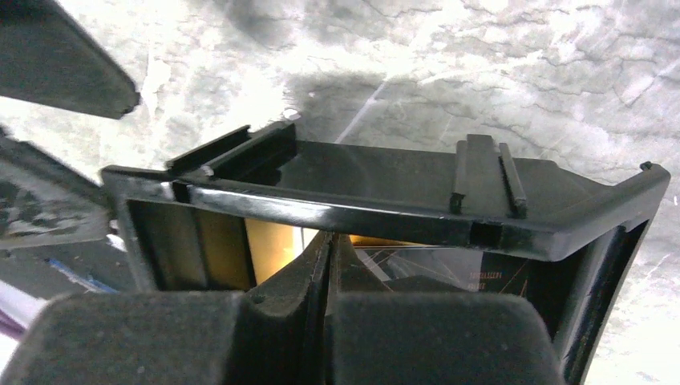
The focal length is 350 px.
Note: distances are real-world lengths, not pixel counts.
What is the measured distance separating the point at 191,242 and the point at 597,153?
6.67 inches

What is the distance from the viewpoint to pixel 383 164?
13.8cm

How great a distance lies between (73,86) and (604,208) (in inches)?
6.36

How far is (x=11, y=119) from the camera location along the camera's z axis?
0.789 feet

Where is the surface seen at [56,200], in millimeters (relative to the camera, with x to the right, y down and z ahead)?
(-63, 2, 75)

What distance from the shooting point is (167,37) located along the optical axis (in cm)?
17.6

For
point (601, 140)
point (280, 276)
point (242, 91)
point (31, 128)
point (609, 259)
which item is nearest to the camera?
point (280, 276)

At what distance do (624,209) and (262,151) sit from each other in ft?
0.392

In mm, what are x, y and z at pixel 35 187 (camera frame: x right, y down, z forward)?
(-64, -1, 71)

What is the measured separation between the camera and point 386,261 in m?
0.178

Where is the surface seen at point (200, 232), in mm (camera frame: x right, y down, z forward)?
(-62, 18, 148)

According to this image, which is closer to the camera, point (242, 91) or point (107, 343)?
point (107, 343)

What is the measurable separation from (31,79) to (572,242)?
16.0cm

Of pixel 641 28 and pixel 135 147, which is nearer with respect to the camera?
pixel 641 28

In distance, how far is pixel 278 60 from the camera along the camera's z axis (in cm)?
16.3

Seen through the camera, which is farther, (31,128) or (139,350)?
(31,128)

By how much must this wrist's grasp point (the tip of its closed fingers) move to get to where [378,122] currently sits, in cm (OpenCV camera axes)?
(2.1, -5.0, 1.1)

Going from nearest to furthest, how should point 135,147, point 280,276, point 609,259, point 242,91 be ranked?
1. point 280,276
2. point 609,259
3. point 242,91
4. point 135,147

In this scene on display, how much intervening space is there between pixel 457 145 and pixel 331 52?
69 mm

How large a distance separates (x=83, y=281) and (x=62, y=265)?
0.023 m

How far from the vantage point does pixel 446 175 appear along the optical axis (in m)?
0.125

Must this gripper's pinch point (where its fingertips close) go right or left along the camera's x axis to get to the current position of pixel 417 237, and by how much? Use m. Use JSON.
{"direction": "right", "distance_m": 0.024}

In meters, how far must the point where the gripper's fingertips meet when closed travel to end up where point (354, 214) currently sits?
0.061

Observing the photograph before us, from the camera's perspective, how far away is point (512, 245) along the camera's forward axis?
0.082 meters

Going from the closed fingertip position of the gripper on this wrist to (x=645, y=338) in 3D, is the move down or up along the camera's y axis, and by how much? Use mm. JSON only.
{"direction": "down", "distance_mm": 52}

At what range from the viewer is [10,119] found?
241mm

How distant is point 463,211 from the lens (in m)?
0.085
